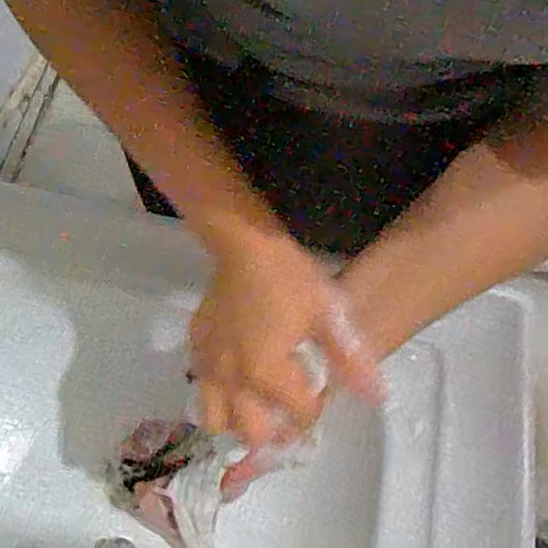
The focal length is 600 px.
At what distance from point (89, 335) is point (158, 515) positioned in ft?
0.554

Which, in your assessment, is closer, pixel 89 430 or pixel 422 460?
pixel 422 460

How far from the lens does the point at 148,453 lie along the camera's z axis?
1.863ft

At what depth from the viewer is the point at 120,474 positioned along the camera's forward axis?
56.7 centimetres

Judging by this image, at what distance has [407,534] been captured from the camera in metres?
0.489

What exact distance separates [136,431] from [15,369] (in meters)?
0.124

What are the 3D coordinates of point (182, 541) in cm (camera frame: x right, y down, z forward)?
(-8.0, 21.9, 53.8)

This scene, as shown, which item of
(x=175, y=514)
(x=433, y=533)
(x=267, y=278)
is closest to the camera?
(x=267, y=278)

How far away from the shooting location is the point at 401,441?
510 mm

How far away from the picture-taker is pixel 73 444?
0.567 m

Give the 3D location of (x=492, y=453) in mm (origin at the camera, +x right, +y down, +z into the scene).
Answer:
(161, 130, 493)

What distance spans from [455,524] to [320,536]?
0.103 metres

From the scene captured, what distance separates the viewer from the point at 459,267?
357 mm

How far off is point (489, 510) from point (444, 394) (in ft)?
0.272

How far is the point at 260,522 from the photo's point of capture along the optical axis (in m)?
0.540

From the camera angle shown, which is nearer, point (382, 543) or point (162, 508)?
point (382, 543)

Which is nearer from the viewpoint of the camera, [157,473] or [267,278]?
[267,278]

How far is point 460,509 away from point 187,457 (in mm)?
223

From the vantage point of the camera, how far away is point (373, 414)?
0.533m

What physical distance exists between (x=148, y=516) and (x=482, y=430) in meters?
0.290

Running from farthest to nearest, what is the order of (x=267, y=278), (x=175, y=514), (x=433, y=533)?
(x=175, y=514) → (x=433, y=533) → (x=267, y=278)

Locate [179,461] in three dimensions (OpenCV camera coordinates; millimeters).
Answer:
(-86, 161, 557)

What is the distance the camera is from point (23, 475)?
54.1 cm
